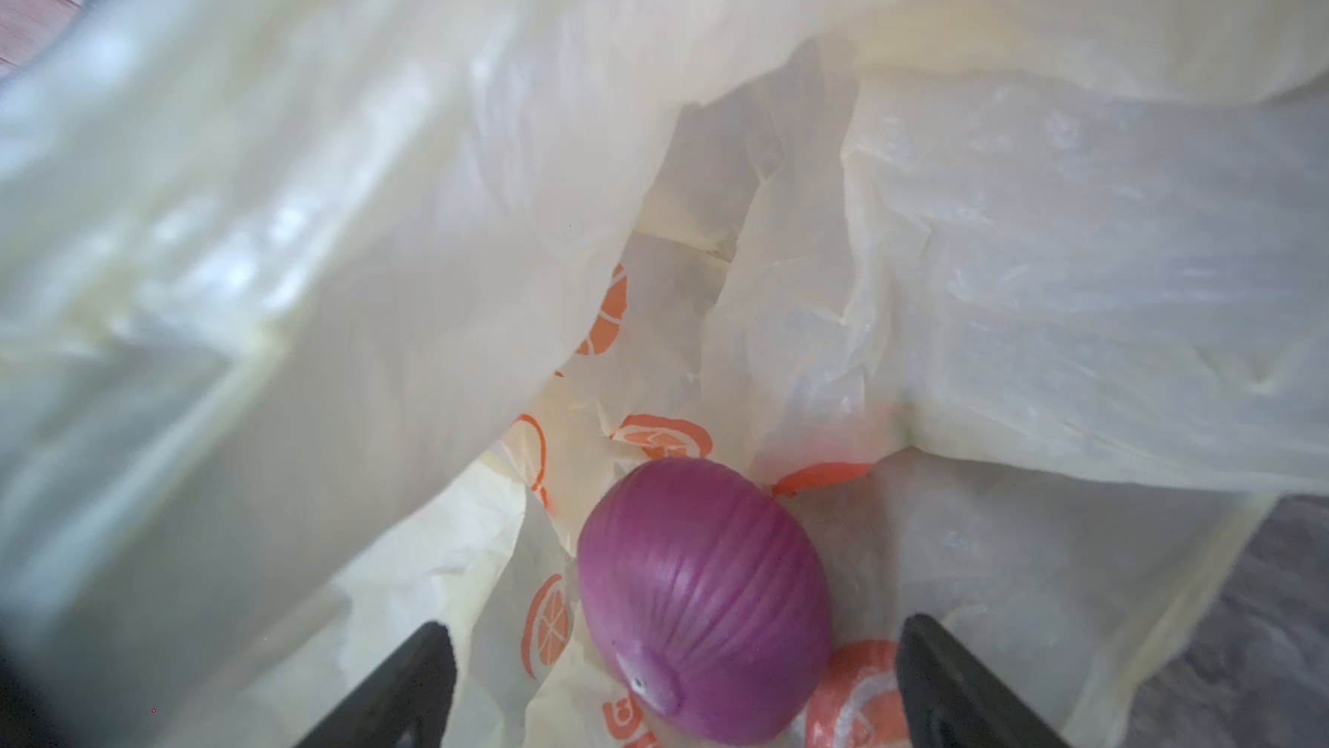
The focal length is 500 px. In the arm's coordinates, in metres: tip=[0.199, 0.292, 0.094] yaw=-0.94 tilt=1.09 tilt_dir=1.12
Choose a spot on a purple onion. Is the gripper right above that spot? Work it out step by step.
Purple onion: pixel (709, 542)
Going straight down, the gripper lands at: (750, 639)
Gap right in the picture ~ -0.004 m
Gap up in the picture ~ 0.019 m
Picture right, in the arm's axes = (cos(yaw), sin(yaw)) = (cos(-0.94), sin(-0.94)) = (0.590, -0.808)
Picture up, in the arm's axes = (-sin(yaw), cos(yaw)) = (0.808, 0.590)
Move = gap right * picture right + gap up * picture up = -0.004 * (0.590, -0.808) + 0.019 * (0.808, 0.590) = (0.013, 0.014) m
Target = tip + move = (0.199, 0.292) + (0.013, 0.014) = (0.212, 0.306) m
Length of the move = sqrt(0.013**2 + 0.014**2) = 0.019 m
Lined up (within 0.02 m)? 0.019 < 0.02, so yes
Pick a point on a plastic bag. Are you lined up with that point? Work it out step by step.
Plastic bag: pixel (1076, 270)
Going straight down, the gripper lands at: (750, 639)
Gap right in the picture ~ 0.076 m
Gap up in the picture ~ 0.053 m
Picture right, in the arm's axes = (cos(yaw), sin(yaw)) = (cos(-0.94), sin(-0.94)) = (0.590, -0.808)
Picture up, in the arm's axes = (-sin(yaw), cos(yaw)) = (0.808, 0.590)
Move = gap right * picture right + gap up * picture up = 0.076 * (0.590, -0.808) + 0.053 * (0.808, 0.590) = (0.088, -0.030) m
Target = tip + move = (0.199, 0.292) + (0.088, -0.030) = (0.287, 0.262) m
Length of the move = sqrt(0.088**2 + (-0.030)**2) = 0.093 m
Lined up (within 0.02 m)? 0.093 >= 0.02, so no
